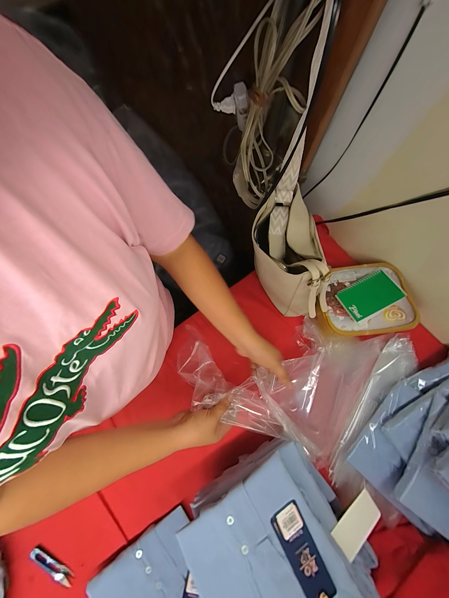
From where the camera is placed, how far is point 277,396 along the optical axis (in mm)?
467

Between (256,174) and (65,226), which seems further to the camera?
(256,174)

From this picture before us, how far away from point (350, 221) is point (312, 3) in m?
0.40

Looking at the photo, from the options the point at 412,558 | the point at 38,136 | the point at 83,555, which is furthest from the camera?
the point at 83,555

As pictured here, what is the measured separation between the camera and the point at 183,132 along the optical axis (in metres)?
0.70

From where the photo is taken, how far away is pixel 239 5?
330 millimetres

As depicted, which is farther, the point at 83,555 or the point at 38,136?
the point at 83,555

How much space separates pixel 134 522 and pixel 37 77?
708mm

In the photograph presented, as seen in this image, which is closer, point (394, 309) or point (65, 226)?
point (65, 226)

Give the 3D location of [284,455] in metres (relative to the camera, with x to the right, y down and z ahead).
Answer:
(0.106, 0.279, 0.362)

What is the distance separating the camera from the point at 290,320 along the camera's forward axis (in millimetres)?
538

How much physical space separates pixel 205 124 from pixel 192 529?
0.94m

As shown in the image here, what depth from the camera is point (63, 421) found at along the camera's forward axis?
0.22 metres

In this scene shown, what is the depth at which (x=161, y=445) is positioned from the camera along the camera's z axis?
13.25 inches

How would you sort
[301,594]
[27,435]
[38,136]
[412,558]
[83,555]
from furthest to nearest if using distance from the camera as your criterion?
[83,555] > [412,558] > [301,594] > [27,435] > [38,136]

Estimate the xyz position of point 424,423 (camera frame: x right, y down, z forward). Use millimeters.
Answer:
(381, 238, 388)

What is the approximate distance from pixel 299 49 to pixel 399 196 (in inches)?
15.15

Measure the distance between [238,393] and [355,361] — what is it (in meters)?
0.28

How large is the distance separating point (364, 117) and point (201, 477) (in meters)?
0.80

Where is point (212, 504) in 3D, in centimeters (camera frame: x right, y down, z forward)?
(-1.9, 33.9, 33.5)

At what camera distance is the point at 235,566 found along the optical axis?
0.30 m

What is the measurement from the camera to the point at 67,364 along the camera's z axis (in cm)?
21.6

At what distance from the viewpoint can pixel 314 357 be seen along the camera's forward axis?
451 mm
